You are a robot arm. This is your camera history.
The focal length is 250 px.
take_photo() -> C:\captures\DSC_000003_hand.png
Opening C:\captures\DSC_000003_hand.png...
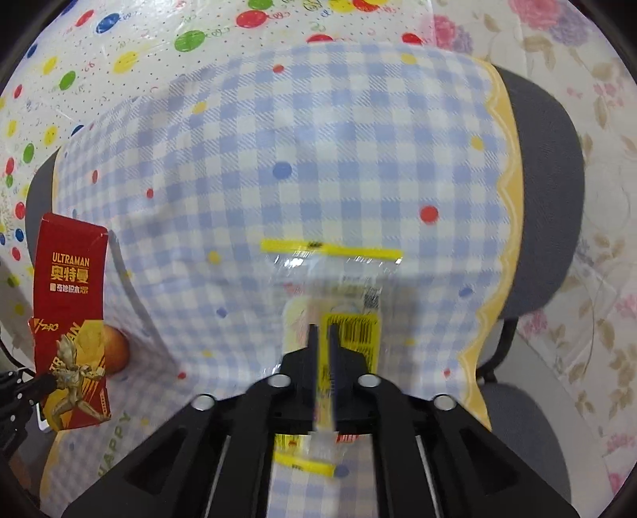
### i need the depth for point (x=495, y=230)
16.9 cm

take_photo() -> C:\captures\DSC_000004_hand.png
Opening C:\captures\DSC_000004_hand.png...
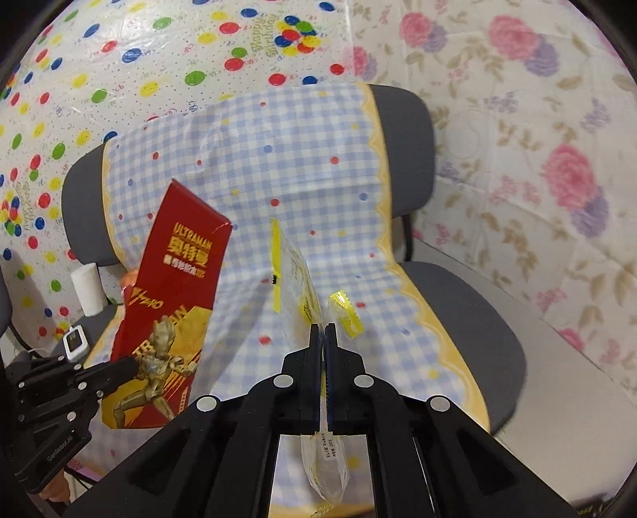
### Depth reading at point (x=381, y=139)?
39.1 cm

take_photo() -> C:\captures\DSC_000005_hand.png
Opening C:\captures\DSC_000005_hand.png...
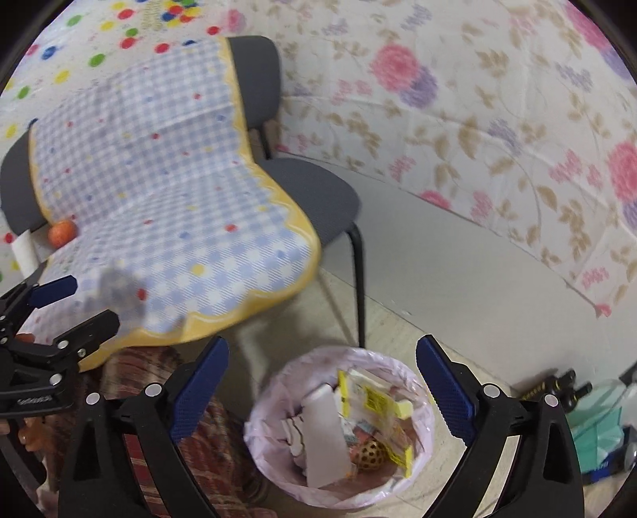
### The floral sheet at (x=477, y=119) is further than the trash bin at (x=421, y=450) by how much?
4.2 cm

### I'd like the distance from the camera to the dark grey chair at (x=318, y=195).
36.1 cm

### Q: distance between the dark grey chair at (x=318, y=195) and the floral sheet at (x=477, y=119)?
32.7 cm

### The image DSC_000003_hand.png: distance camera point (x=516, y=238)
16.7 cm

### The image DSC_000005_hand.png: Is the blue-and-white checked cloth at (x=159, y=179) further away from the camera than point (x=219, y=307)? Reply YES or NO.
YES

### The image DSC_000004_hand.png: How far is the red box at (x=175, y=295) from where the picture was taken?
16.0 cm

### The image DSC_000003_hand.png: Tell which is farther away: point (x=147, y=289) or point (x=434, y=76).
point (x=147, y=289)

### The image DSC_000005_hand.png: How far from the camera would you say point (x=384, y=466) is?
32.7 cm

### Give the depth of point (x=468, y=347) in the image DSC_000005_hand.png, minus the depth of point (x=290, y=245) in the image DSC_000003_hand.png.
41.3 cm

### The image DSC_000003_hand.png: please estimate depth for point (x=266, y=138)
16.6 cm

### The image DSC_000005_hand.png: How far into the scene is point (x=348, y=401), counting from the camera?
40.7 cm

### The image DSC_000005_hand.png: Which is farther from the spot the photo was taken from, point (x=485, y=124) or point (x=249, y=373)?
point (x=249, y=373)

